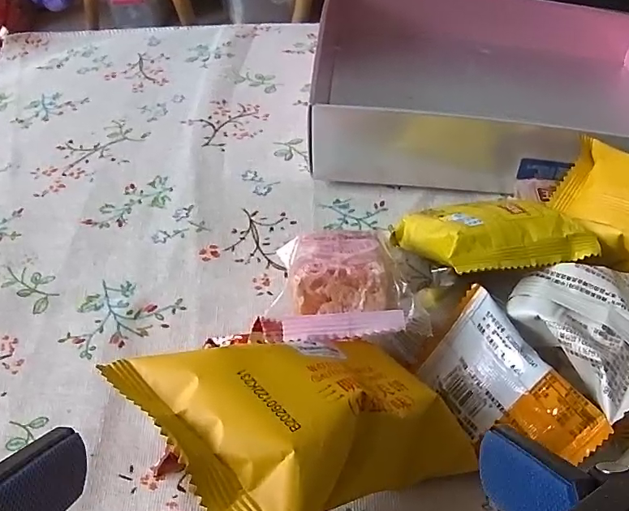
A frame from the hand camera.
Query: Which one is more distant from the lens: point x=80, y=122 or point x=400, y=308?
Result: Point x=80, y=122.
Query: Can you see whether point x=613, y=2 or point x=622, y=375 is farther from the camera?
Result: Point x=613, y=2.
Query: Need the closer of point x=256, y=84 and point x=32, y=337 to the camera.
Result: Point x=32, y=337.
